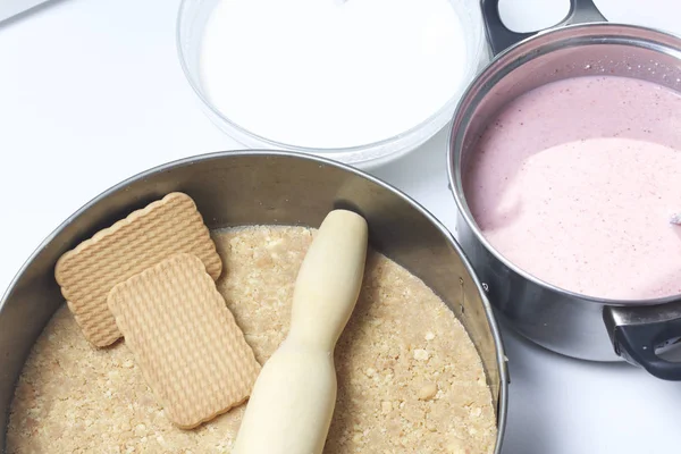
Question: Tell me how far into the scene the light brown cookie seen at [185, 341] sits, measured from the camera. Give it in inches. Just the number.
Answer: 21.2

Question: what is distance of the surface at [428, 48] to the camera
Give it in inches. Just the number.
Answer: 24.3

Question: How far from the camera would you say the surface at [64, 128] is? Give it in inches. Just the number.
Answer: 24.7

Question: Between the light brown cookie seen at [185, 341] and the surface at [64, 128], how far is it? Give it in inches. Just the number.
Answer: 5.7

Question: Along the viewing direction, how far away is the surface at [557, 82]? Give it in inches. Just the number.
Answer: 22.7

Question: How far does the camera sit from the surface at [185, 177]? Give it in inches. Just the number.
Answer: 21.6

